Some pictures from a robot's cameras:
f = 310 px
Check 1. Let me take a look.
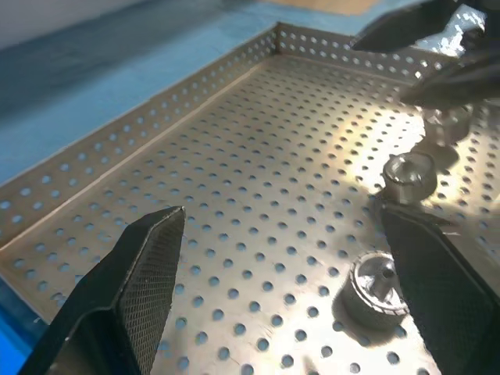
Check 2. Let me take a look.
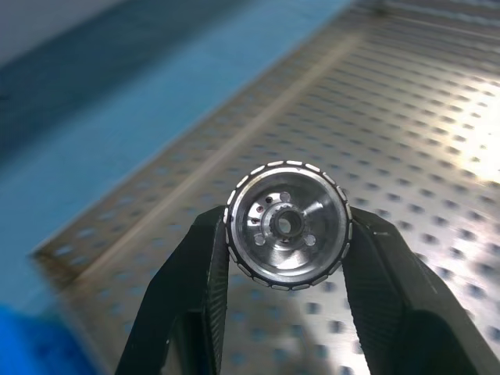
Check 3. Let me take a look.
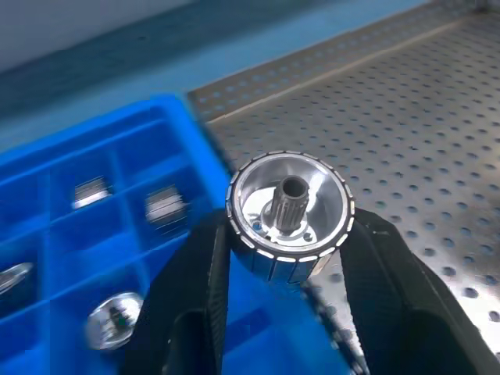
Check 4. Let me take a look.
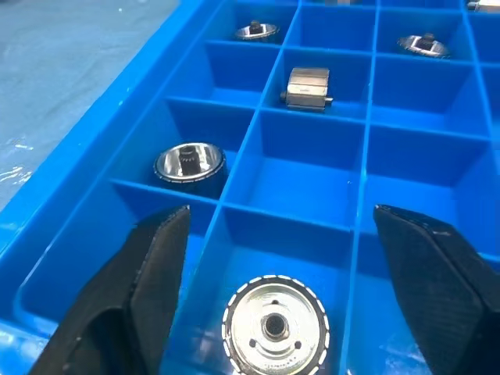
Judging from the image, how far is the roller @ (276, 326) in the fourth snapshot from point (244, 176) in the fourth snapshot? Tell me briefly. My estimate is 67 mm.
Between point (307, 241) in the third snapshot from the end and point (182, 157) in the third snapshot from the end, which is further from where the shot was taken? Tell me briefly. Point (182, 157) in the third snapshot from the end, it's more distant.
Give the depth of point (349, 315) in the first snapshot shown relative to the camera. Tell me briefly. Its depth is about 173 mm.
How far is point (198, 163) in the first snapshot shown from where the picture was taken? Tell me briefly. Close to 271 mm.
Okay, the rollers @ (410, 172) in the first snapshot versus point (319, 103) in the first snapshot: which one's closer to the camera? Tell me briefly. Should be the rollers @ (410, 172) in the first snapshot.
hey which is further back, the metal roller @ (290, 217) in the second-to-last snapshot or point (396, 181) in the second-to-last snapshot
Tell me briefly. point (396, 181) in the second-to-last snapshot
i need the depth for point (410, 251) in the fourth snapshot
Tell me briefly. 80 mm.
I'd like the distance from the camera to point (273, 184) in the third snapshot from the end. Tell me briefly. Roughly 99 mm.
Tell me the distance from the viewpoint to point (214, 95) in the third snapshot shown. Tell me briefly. Somewhere near 311 mm.
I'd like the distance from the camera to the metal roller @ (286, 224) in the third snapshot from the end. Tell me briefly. It's 100 mm away.
